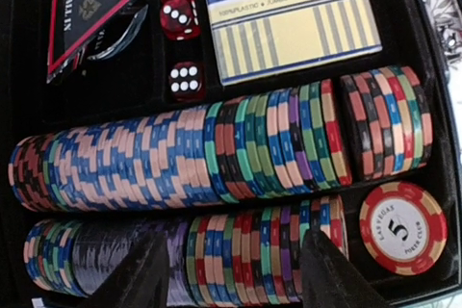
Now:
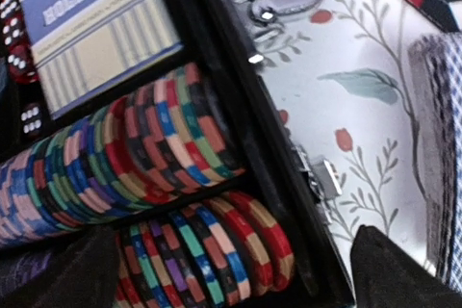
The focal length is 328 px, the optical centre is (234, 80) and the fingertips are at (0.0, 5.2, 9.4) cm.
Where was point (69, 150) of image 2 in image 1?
[275, 120]
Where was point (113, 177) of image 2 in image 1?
[325, 154]
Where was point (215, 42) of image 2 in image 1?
[431, 55]
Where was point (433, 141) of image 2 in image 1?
out of view
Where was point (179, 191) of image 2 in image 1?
[372, 175]
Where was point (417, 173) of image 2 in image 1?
out of view
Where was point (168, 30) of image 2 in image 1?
[372, 31]
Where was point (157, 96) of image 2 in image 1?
[383, 88]
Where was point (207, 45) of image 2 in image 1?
[427, 56]
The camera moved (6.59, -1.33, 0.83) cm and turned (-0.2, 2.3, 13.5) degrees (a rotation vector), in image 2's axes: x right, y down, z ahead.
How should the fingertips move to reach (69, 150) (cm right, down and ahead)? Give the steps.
Same point in image 1: (275, 120)
Lens distortion: too large to triangulate
Depth: about 9.7 cm
Right of the camera: about -5.4 cm
Down from the camera: about 2.3 cm
Offset = (right, down, depth) - fingertips = (-5.4, 2.3, 9.7) - (0.0, 5.2, 9.4) = (-5.4, -2.9, 0.3) cm
If I closed now, would that point be between the fingertips? no
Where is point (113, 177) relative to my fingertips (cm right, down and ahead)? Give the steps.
Same point in image 1: (325, 154)
Lens distortion: significant, but it mostly cancels in the depth
Without the rotation = (325, 154) rotated by (0.2, -2.3, -13.5) degrees = (325, 131)
Disparity in x = 325 - 113 = 212 px
Pixels from centre = 325 - 234 = 91 px
Depth = (focal length * move right - pixels from centre * move ahead) / disparity = (328 * 6.59 - 91 * 0.83) / 212 = (2161.52 - 75.53) / 212 = 2085.99 / 212 = 9.8 cm
Right of the camera: about -3.9 cm
Down from the camera: about 3.1 cm
Offset = (right, down, depth) - fingertips = (-3.9, 3.1, 9.8) - (0.0, 5.2, 9.4) = (-3.9, -2.1, 0.4) cm
If I closed now, would that point be between the fingertips? maybe
